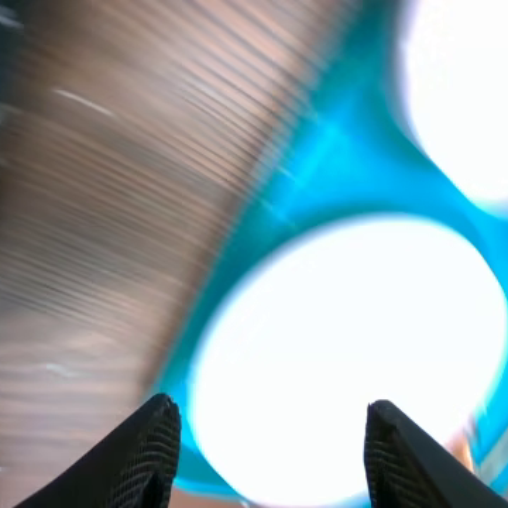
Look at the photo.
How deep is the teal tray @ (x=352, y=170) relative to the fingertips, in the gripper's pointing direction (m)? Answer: 0.148
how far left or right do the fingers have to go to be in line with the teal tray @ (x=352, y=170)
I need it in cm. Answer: right: 3.9
